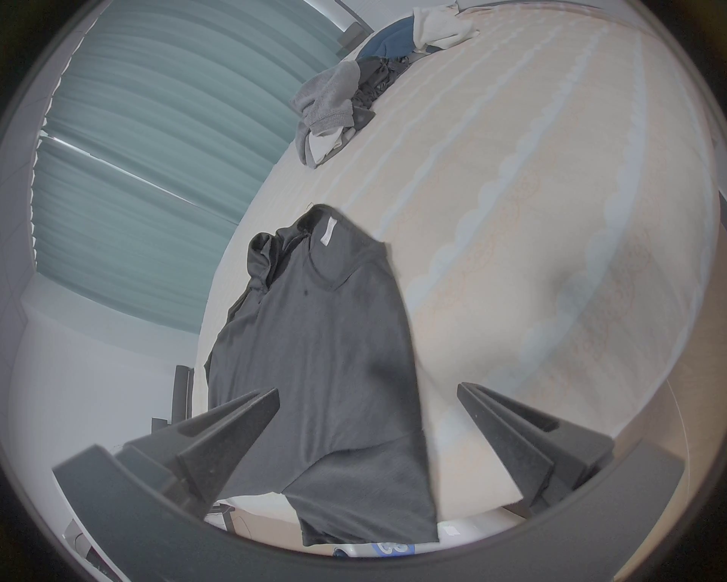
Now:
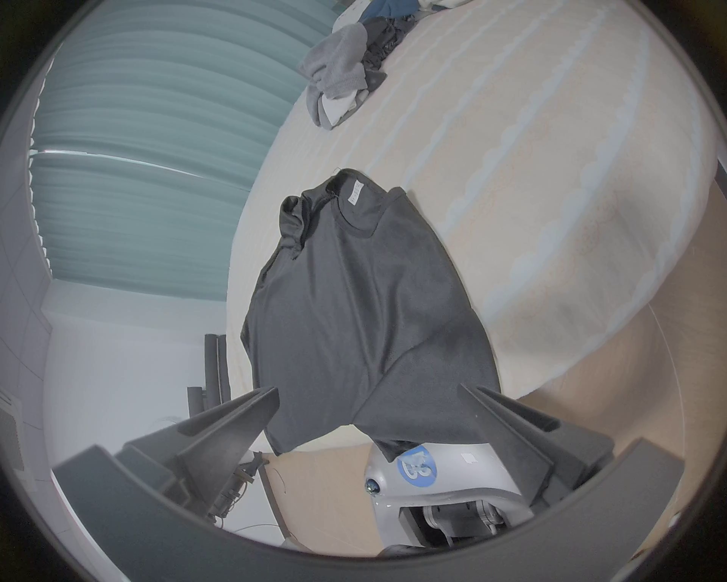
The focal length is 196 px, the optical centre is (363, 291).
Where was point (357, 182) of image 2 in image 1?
[330, 219]
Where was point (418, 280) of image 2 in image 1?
[390, 351]
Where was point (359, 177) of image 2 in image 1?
[333, 214]
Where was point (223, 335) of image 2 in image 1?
[192, 370]
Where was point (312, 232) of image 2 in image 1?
[280, 274]
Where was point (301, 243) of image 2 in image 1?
[267, 286]
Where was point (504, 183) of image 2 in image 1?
[505, 223]
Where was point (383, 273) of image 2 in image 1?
[347, 335]
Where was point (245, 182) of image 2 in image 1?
[234, 215]
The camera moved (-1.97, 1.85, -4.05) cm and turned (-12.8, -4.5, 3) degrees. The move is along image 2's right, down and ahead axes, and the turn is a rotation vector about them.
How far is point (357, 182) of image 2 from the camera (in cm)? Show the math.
Same point in image 1: (330, 219)
Lens distortion: too large to triangulate
Estimated depth: about 24.9 cm
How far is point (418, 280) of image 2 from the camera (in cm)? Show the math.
Same point in image 1: (390, 351)
Lens distortion: small
Corrected for the turn = (390, 351) rotated by (12.8, 4.5, -3) degrees = (406, 304)
Disparity in y = 304 - 280 = 24 px
Pixels from centre = 304 - 291 = 13 px
Depth = (focal length * move down - pixels from centre * move ahead) / disparity = (196 * 1.85 - 13 * (-4.05)) / 24 = (362.6 - (-52.65)) / 24 = 415.25 / 24 = 17.3 cm
